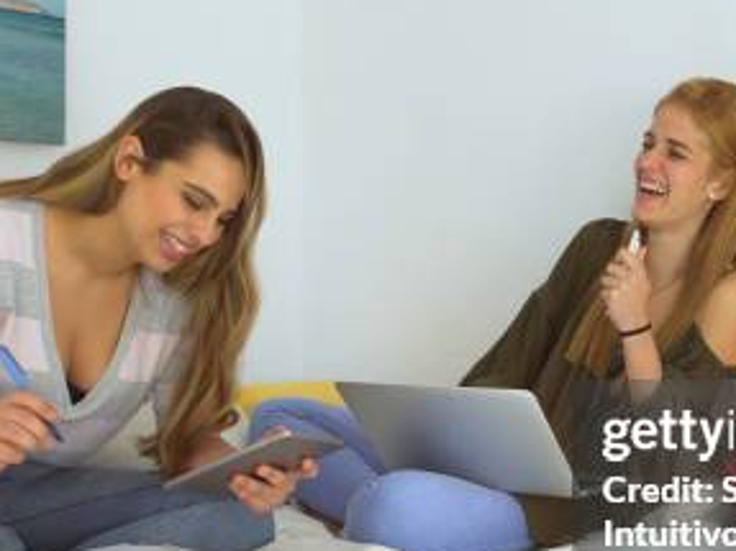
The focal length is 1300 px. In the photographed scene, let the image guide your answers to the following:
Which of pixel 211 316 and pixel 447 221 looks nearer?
pixel 211 316

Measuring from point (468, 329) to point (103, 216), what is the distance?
1099 mm

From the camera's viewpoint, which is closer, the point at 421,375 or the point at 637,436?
the point at 637,436

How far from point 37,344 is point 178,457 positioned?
0.81 ft

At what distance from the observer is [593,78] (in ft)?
7.50

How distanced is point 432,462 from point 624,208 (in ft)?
2.36

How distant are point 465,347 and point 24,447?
4.41 feet

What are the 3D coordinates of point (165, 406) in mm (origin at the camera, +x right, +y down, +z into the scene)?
(-255, 165, 1645)

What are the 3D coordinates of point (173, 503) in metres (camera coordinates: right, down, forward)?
(-0.23, 0.27, 1.56)

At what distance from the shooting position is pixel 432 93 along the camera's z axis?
2.65 meters

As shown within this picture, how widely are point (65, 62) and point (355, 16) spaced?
0.63m

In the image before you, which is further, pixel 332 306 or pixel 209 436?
pixel 332 306

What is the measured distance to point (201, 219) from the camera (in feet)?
5.03

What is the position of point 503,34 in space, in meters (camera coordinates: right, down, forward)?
(0.26, -0.46, 2.48)

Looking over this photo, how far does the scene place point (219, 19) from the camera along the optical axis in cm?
294

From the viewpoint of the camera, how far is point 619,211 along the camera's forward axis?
7.31 feet

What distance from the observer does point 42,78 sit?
8.61 ft

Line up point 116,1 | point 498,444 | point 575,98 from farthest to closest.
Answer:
point 116,1 → point 575,98 → point 498,444

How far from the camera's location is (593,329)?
1.95 meters

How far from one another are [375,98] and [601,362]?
1.07m

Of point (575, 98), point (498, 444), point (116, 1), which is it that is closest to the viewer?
point (498, 444)

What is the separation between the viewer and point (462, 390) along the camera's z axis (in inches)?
59.3

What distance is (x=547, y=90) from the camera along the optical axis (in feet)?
7.80
